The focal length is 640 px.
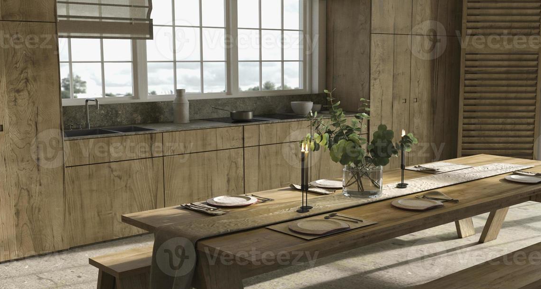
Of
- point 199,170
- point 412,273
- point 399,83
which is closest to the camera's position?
point 412,273

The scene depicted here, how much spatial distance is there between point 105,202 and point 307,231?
8.14 feet

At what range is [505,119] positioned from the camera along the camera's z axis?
6.75 metres

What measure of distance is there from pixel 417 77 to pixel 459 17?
0.89 meters

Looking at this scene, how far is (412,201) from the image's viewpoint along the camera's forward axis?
3172 mm

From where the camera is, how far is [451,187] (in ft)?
11.9

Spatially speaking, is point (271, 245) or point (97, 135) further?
point (97, 135)

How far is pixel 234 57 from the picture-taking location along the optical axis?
19.6 ft

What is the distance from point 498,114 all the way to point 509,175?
3.01 meters

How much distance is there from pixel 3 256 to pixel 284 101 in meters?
3.03

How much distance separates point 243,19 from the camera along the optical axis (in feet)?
19.8

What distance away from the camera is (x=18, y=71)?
429 centimetres

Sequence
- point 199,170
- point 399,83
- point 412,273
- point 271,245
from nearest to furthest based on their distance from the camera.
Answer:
point 271,245, point 412,273, point 199,170, point 399,83

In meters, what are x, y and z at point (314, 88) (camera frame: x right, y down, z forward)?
(0.45, -0.58, 6.62)

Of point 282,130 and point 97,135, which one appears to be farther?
point 282,130

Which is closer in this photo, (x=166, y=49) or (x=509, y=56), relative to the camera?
(x=166, y=49)

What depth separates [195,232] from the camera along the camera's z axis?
2.69 metres

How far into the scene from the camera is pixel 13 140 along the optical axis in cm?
431

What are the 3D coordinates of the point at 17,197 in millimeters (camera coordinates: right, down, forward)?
(-1699, 360, 4350)

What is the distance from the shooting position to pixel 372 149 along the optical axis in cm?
318

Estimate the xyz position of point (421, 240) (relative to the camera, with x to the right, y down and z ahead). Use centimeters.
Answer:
(116, 74, 481)

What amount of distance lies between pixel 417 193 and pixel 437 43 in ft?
12.1

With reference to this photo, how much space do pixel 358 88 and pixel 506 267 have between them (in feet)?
11.3
